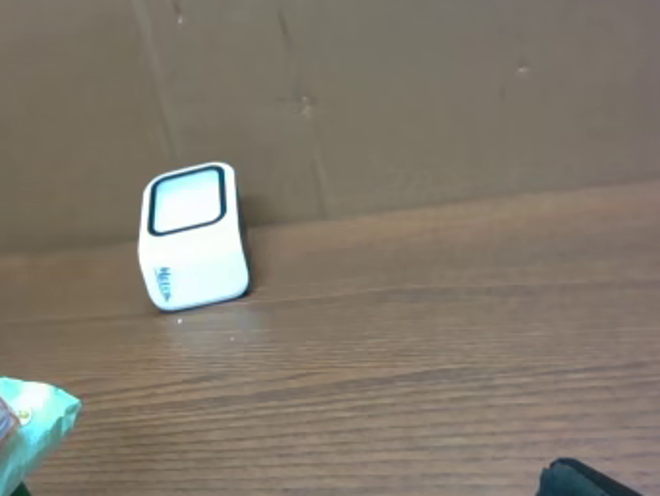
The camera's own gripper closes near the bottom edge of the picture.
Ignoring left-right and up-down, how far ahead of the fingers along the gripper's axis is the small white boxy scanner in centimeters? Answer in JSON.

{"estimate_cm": 41.0}

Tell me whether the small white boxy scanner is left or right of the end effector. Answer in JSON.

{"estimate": "left"}

